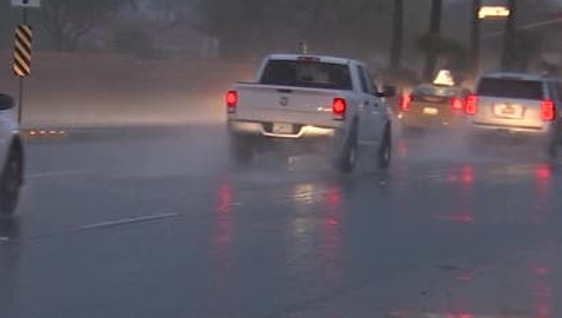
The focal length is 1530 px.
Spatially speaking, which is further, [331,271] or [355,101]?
[355,101]

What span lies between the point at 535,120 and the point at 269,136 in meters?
10.2

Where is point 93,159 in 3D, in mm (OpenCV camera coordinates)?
(-3225, 14, 26292)

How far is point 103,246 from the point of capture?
14616 millimetres

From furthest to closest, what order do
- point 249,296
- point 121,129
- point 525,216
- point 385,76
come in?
1. point 385,76
2. point 121,129
3. point 525,216
4. point 249,296

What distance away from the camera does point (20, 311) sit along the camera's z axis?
1087 centimetres

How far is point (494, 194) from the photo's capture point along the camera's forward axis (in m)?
23.1

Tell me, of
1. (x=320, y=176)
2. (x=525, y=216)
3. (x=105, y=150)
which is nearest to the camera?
(x=525, y=216)

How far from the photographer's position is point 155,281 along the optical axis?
12642 mm

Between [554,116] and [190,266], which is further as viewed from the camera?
[554,116]

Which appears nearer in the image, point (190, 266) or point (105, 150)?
point (190, 266)

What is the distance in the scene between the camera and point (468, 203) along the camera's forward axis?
835 inches

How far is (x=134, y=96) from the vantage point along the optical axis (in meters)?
54.9

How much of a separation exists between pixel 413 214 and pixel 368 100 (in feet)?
25.1

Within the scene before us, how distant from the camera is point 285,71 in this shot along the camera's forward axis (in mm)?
26438

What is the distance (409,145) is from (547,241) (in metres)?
20.6

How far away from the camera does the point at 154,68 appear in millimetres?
60800

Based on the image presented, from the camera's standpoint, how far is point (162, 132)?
123ft

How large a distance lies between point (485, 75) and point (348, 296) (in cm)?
2407

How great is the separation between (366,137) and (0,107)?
1056cm

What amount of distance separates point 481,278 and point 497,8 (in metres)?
67.4

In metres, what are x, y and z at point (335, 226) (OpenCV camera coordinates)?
(0.62, 0.76, 17.53)

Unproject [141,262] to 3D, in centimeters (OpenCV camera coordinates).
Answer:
(-124, 92, 1372)
